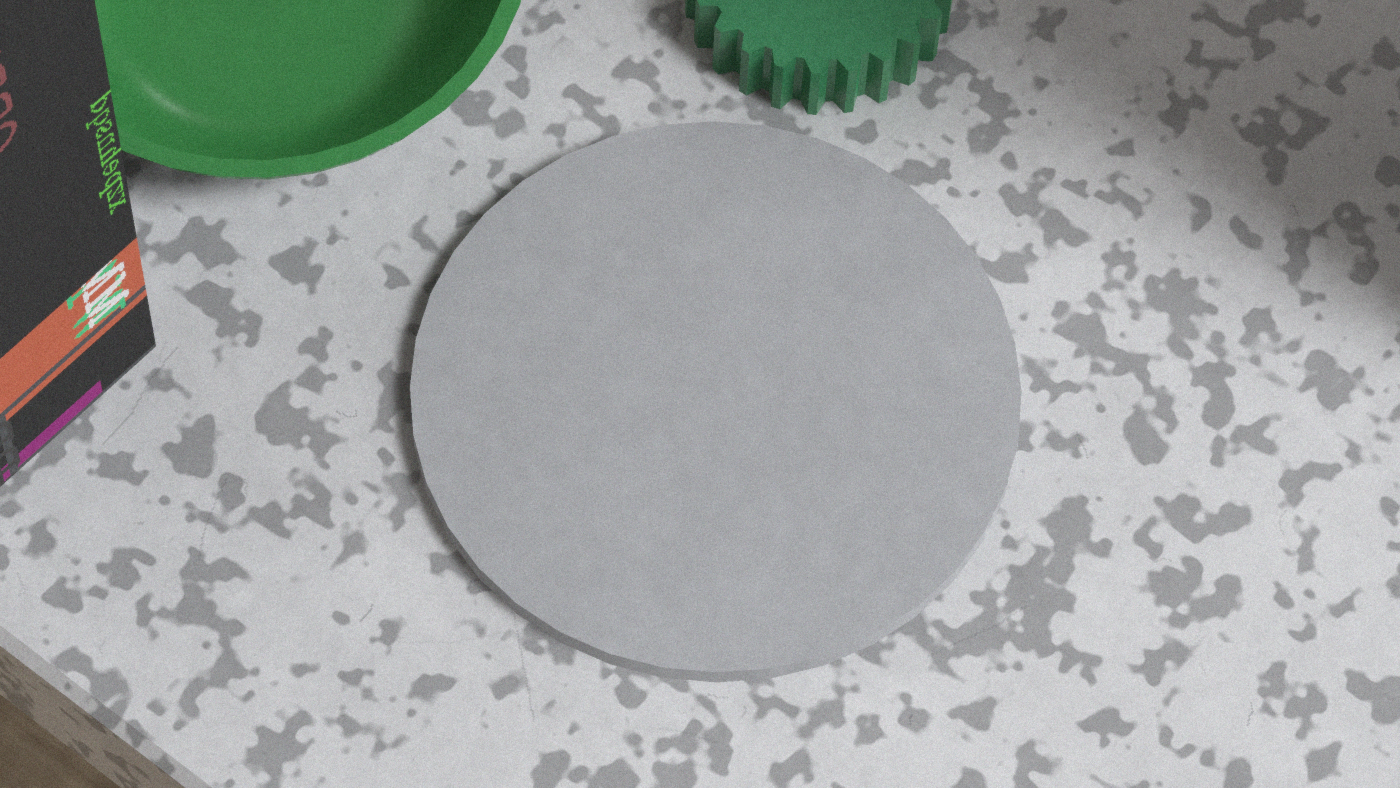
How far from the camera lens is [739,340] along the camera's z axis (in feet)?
2.385

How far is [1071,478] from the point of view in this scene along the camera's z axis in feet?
2.370

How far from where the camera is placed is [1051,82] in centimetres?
75.3

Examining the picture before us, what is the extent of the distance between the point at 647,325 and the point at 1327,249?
108 mm

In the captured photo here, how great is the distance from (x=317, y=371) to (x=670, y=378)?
2.15 inches

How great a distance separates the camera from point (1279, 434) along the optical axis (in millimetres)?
727

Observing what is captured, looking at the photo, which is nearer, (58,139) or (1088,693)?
(58,139)

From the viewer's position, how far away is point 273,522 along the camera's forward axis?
0.716 m

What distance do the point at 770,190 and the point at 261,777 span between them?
12.3cm

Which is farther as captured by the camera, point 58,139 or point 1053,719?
point 1053,719

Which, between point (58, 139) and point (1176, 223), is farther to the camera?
point (1176, 223)

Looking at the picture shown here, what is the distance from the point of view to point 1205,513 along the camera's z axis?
2.364 feet

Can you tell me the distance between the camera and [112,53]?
0.744 meters

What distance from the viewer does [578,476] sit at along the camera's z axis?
716 mm

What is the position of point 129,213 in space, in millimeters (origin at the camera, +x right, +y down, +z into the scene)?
(-83, -26, 687)

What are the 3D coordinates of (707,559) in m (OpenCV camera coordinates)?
(0.001, 0.025, 0.711)

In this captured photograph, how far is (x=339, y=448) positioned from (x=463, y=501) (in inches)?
0.88

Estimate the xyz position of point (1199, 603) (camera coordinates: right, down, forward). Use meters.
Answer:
(0.076, 0.032, 0.714)

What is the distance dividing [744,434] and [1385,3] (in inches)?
5.16

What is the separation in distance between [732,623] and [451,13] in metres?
0.111

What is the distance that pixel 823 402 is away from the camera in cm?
72.3
